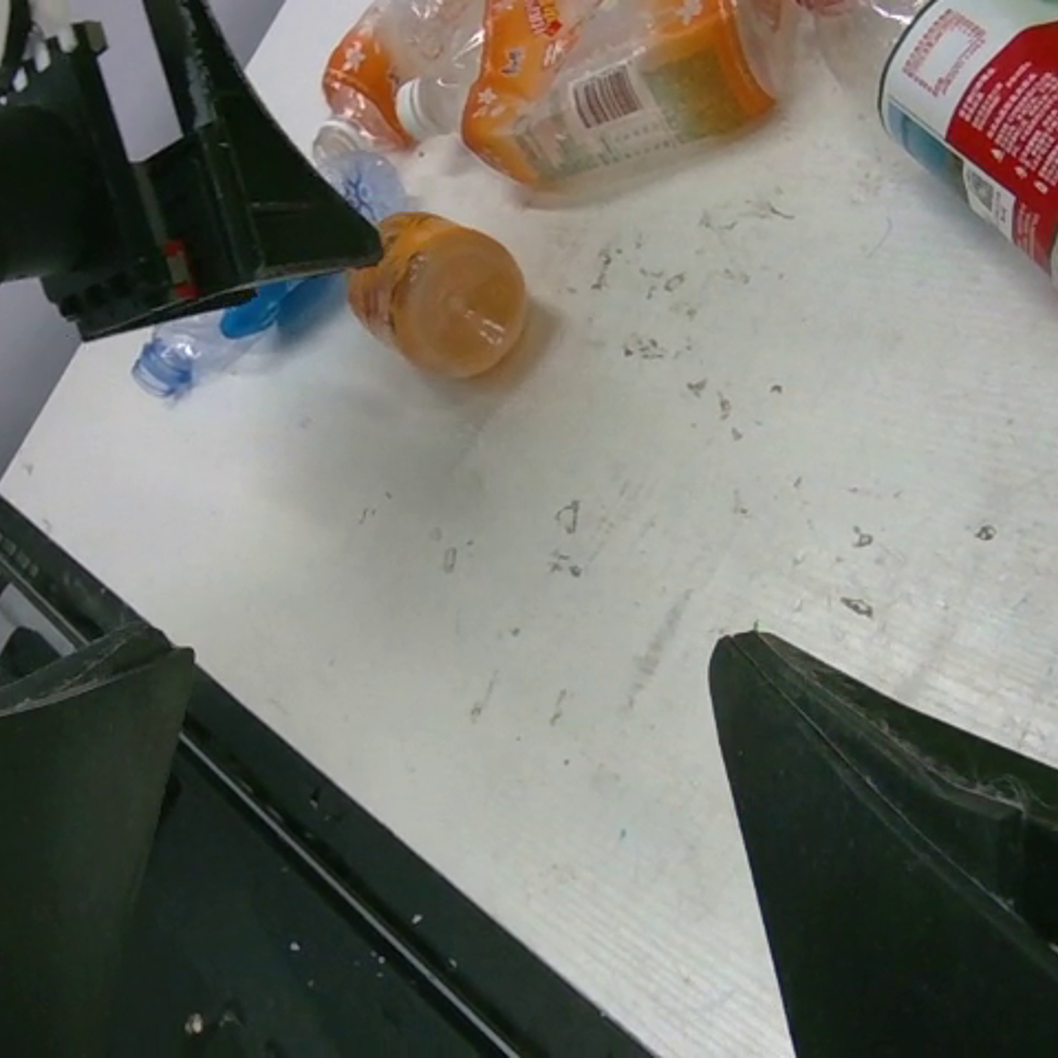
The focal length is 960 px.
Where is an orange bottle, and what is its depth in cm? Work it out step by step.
Position in the image: (441, 298)
Edges: (403, 354), (481, 234)
Apparent size = sqrt((481 - 403)^2 + (354 - 234)^2) = 143 px
Physical size: about 6.1 cm
Distance = focal length * physical size / apparent size = 960 * 6.1 / 143 = 41.0 cm
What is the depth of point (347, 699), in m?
0.43
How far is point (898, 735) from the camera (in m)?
0.10
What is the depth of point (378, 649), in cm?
42.7
